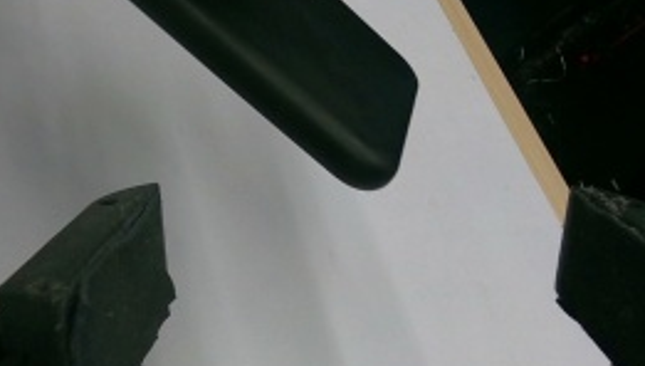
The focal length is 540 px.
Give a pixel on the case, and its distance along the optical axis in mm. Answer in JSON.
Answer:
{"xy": [290, 45], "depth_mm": 134}

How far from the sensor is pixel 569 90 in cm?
196.7

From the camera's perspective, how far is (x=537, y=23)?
153.1 centimetres

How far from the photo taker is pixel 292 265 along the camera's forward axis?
0.791 ft

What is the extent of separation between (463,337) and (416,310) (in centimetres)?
3.3

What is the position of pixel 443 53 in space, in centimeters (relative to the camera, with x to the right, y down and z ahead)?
(10.1, -10.8, 44.8)

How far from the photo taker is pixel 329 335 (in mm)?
233

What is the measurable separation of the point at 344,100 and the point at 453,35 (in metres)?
0.375

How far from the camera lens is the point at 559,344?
32.8 cm

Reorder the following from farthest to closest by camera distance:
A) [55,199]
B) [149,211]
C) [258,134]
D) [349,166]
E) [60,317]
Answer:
1. [258,134]
2. [55,199]
3. [349,166]
4. [149,211]
5. [60,317]

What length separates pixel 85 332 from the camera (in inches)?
2.58

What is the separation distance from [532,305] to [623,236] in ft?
0.898

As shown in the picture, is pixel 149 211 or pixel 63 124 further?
pixel 63 124

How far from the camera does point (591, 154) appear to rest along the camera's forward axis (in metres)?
1.824

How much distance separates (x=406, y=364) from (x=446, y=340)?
0.113ft

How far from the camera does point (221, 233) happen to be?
0.228 metres

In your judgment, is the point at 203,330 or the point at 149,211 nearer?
the point at 149,211

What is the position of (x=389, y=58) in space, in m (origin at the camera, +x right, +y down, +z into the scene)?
(0.021, -0.039, 0.167)
